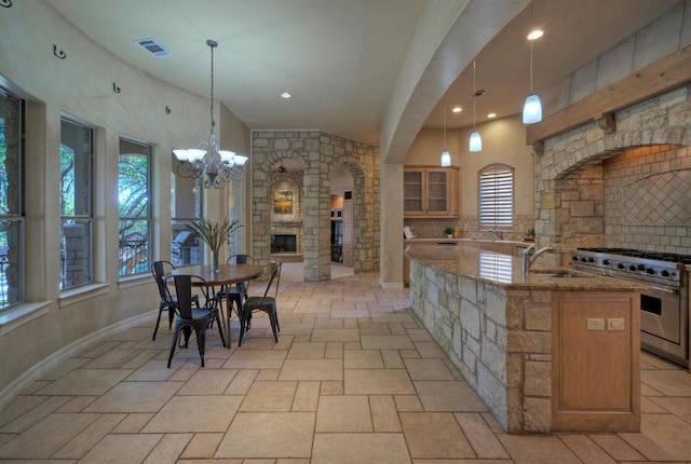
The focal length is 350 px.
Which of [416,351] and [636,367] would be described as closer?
[636,367]

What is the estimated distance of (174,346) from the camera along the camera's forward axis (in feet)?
10.0

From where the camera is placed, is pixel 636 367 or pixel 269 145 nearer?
pixel 636 367

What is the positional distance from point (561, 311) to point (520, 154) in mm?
5190

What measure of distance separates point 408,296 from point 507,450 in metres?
3.88

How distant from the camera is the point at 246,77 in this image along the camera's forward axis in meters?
4.58

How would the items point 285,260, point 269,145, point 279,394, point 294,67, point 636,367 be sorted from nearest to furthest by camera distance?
point 636,367 < point 279,394 < point 294,67 < point 269,145 < point 285,260

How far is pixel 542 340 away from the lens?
6.81 feet

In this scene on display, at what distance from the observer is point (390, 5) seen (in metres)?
3.03

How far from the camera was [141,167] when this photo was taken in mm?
4617

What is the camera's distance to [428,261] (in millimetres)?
3250

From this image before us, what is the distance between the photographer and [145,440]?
6.64 feet

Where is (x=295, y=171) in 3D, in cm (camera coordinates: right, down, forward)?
(-159, -193, 1101)

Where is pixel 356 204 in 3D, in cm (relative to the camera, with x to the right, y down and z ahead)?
(28, -67, 849)

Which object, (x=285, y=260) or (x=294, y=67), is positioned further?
(x=285, y=260)

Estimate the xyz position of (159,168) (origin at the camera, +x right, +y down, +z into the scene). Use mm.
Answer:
(-2512, -852, 4691)

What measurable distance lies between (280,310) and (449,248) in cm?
249

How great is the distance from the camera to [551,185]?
188 inches

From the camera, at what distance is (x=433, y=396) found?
2.50m

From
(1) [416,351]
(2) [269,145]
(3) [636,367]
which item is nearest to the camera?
(3) [636,367]

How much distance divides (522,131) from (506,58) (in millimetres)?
2740

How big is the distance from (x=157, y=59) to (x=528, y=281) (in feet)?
14.8

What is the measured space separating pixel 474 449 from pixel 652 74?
3.50 meters
